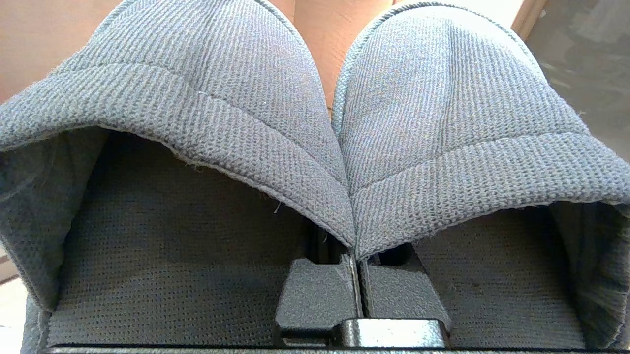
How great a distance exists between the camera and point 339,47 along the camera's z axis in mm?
1464

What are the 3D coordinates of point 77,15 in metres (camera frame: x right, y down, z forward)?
(-0.738, -0.497, 0.972)

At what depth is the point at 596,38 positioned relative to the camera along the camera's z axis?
91.1 centimetres

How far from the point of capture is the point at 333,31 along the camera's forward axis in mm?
1451

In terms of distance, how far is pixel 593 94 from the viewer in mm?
961

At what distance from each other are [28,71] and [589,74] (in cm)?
170.2

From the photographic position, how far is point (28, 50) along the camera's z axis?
941 millimetres

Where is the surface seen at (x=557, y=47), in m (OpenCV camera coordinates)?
(0.746, -0.400, 0.976)

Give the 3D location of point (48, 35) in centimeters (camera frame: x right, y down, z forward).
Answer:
(-80.8, -42.7, 95.1)

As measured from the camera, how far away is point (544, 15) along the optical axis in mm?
958

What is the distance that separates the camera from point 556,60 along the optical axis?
0.99 metres

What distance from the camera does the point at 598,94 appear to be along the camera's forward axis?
3.131ft

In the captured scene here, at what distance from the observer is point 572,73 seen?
97.7 centimetres
